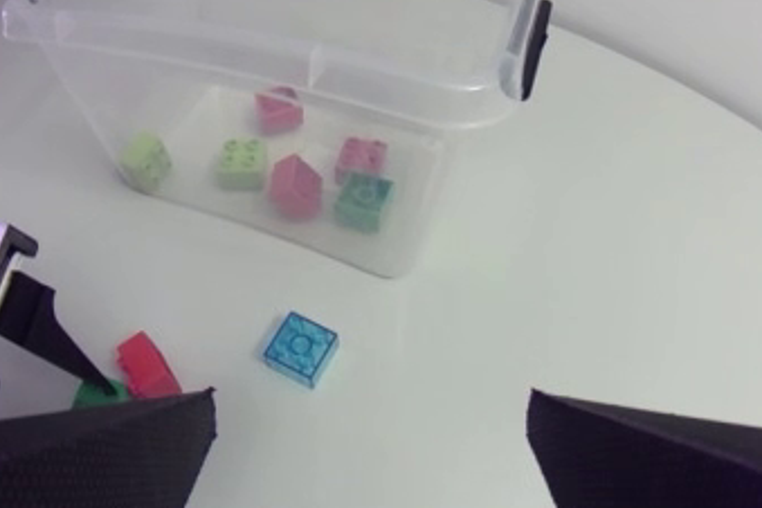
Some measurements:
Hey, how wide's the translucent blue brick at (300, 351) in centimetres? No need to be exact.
~3 centimetres
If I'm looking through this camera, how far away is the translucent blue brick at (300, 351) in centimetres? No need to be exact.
~28 centimetres
